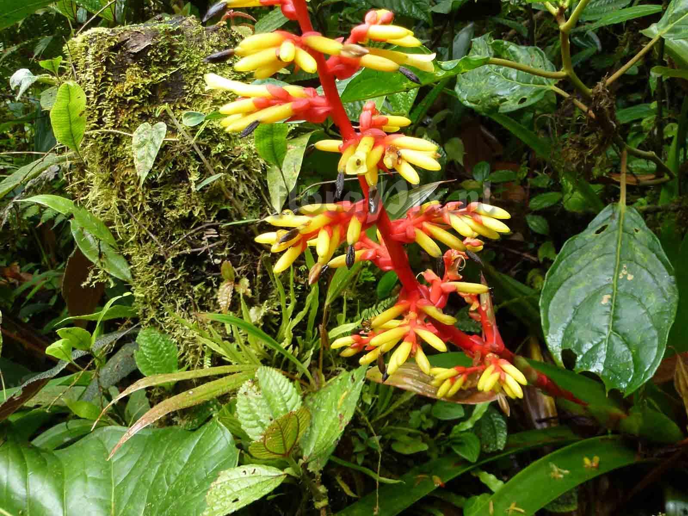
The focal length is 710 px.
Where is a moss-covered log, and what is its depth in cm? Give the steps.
Location: (180, 172)
Edge pixels: (134, 25), (189, 353)
Span in pixels = √((189 − 134)² + (353 − 25)²) = 333 px
True span ≈ 40.3 cm
Depth = focal length × true span ÷ span in pixels = 710 × 40.3 ÷ 333 = 85.9 cm
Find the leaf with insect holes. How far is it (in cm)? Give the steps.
Location: (612, 298)
Edge pixels: (609, 386), (612, 204)
Span in pixels = √((612 − 609)² + (386 − 204)²) = 182 px
True span ≈ 16.8 cm
Depth = focal length × true span ÷ span in pixels = 710 × 16.8 ÷ 182 = 65.5 cm
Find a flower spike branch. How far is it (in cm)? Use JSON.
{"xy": [359, 161], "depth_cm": 48.2}
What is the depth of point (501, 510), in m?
0.681
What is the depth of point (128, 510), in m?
0.694
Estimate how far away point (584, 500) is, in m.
0.808
